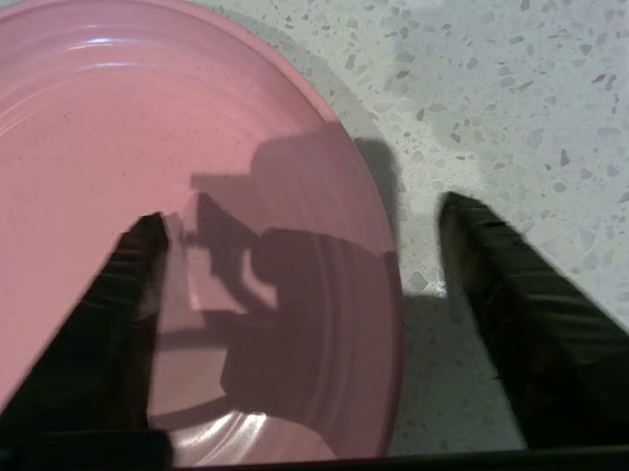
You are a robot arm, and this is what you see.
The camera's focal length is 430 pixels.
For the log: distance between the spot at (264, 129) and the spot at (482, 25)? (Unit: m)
0.068 m
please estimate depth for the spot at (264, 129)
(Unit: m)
0.130 m
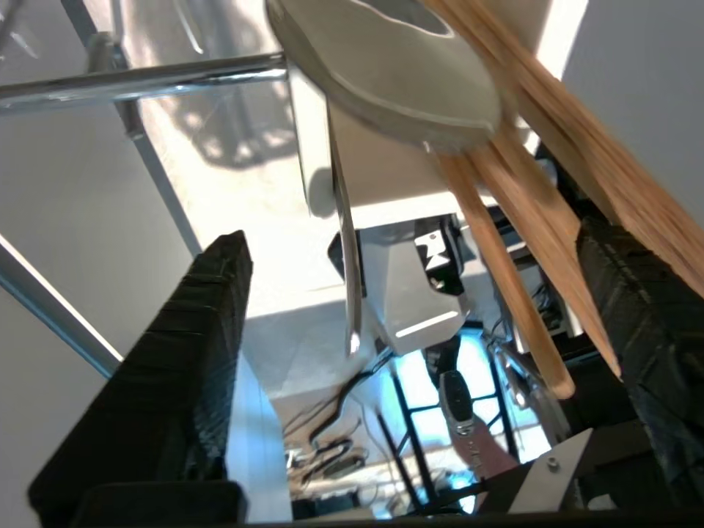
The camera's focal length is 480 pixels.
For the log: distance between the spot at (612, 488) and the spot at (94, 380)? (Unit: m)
0.455 m
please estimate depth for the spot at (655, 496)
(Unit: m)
0.349 m
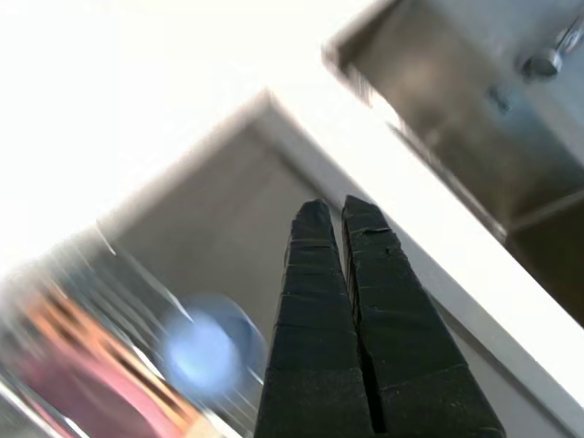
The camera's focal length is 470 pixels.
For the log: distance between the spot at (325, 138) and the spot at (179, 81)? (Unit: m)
0.148 m
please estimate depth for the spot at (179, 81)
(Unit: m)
0.392 m
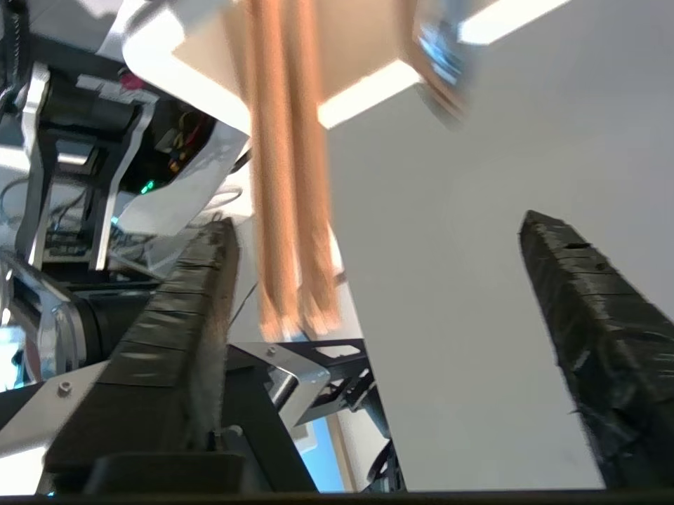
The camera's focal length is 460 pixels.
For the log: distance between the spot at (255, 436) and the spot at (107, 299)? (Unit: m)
0.214 m
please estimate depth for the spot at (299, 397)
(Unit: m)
0.538 m
